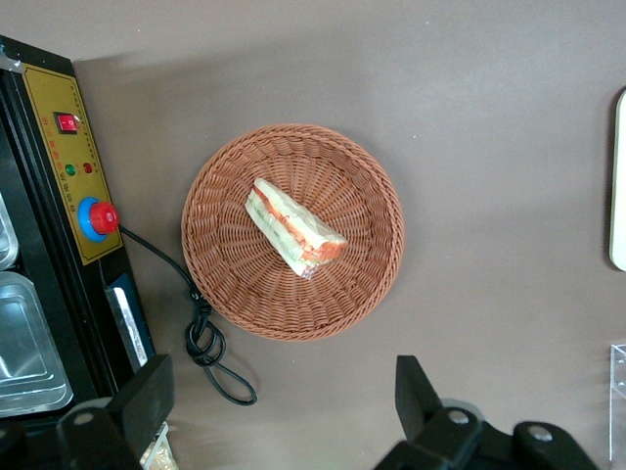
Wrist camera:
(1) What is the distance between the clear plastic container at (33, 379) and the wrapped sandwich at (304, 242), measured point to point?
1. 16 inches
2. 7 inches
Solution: 1
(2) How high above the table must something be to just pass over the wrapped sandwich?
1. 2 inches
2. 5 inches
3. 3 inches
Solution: 2
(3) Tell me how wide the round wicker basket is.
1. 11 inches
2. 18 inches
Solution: 1
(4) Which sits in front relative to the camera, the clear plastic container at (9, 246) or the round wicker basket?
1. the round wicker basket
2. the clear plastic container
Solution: 2
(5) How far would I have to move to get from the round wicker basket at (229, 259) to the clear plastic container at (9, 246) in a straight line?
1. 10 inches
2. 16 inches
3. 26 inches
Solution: 1
